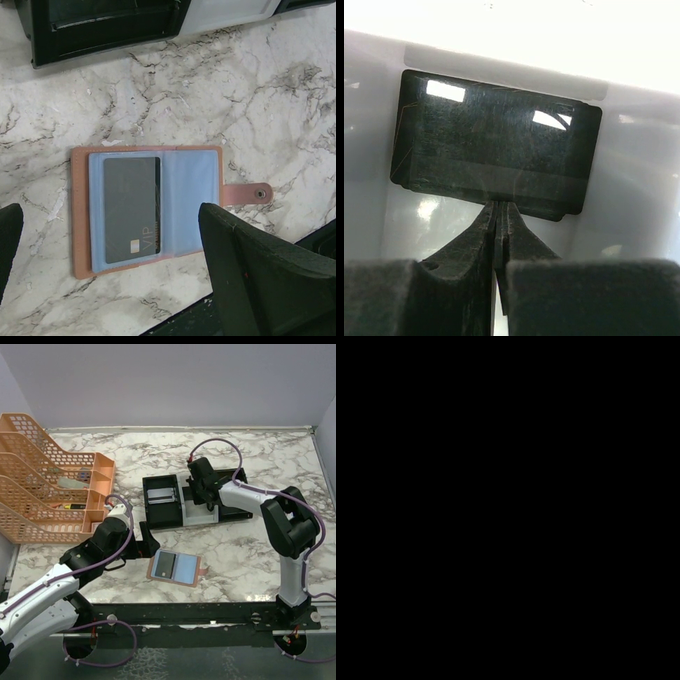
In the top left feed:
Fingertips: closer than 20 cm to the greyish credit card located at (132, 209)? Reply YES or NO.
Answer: YES
